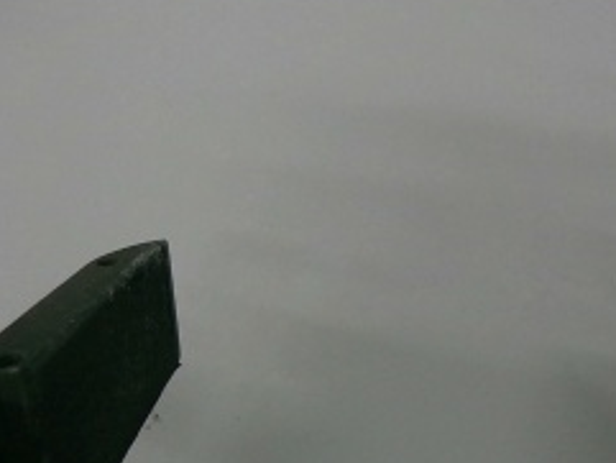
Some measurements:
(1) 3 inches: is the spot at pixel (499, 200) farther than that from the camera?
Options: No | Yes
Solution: Yes
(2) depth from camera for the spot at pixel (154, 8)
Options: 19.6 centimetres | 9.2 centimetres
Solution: 19.6 centimetres
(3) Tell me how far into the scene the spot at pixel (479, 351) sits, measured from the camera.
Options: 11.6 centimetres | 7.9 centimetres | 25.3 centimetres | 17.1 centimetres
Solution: 11.6 centimetres
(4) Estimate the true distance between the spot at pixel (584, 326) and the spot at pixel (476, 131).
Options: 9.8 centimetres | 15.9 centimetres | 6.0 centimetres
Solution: 6.0 centimetres
